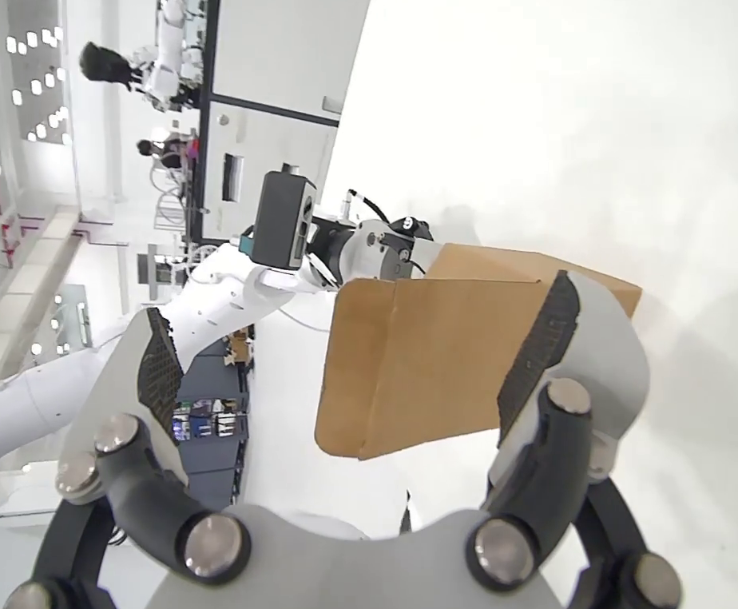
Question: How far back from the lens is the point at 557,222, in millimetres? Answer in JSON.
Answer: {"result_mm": 257}

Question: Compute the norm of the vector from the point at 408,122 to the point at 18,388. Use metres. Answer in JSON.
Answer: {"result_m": 0.579}

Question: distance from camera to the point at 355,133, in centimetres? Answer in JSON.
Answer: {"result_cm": 57.7}

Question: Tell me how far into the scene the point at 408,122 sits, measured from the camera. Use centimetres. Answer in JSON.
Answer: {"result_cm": 43.8}

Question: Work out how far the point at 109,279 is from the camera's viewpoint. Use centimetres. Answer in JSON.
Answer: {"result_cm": 606.8}

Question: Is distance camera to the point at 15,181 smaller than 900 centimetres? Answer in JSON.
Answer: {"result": true}

